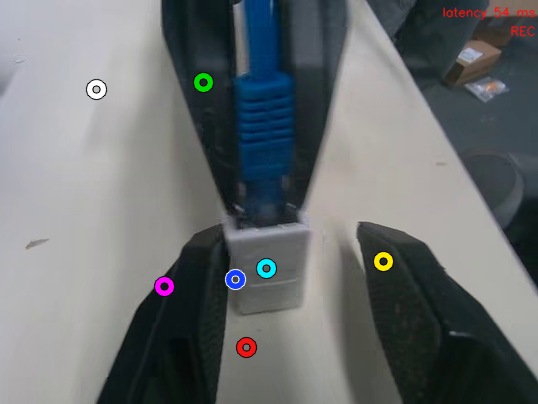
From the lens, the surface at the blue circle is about 3.6 inches away.
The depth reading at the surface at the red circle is 3.6 inches.
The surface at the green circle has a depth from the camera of 2.8 inches.
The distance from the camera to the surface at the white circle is 6.5 inches.
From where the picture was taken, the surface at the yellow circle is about 3.4 inches away.
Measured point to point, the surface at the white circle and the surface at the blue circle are 5.3 inches apart.
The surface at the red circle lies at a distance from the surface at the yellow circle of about 1.8 inches.
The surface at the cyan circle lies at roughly 3.4 inches from the camera.
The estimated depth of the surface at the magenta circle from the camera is 2.9 inches.
